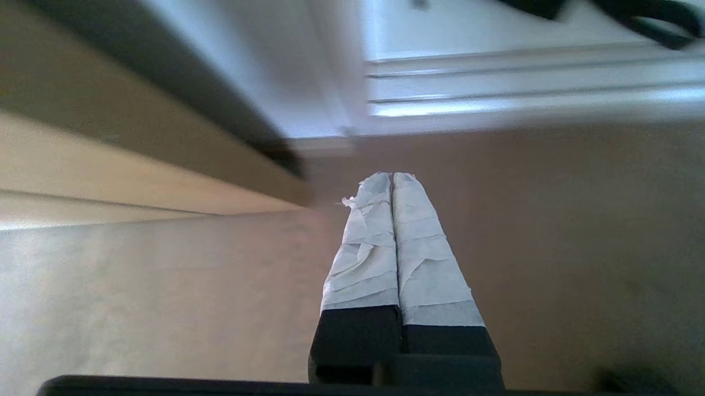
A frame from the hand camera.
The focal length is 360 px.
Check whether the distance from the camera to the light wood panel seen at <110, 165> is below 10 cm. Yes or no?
No.
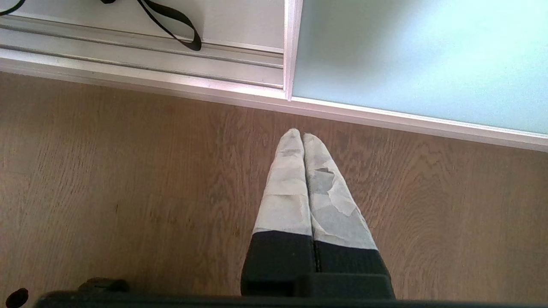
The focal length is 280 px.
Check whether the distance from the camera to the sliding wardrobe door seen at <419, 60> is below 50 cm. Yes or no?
Yes.
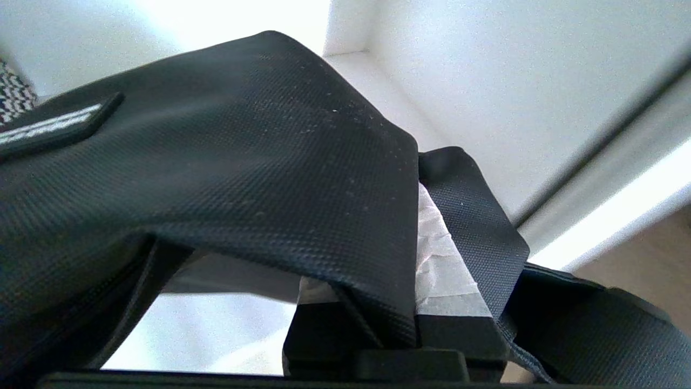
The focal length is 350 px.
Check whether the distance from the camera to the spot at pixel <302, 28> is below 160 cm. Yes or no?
Yes.
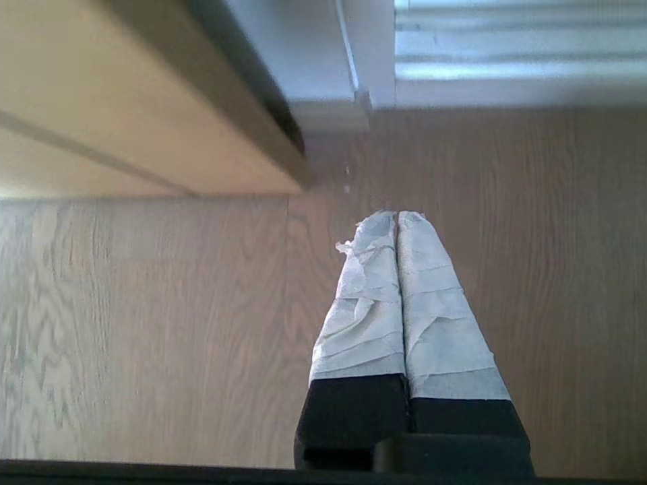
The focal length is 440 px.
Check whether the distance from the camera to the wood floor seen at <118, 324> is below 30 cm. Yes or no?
No.
